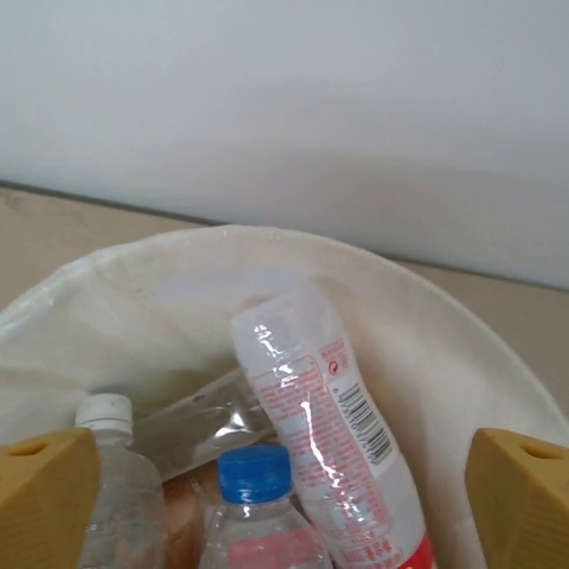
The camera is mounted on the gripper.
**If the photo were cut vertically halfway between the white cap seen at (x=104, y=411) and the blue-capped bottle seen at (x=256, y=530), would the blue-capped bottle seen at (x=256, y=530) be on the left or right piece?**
right

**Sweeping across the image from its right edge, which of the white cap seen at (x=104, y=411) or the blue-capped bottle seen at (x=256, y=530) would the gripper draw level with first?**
the blue-capped bottle

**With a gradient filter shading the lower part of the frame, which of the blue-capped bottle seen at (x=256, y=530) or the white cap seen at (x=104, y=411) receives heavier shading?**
the blue-capped bottle

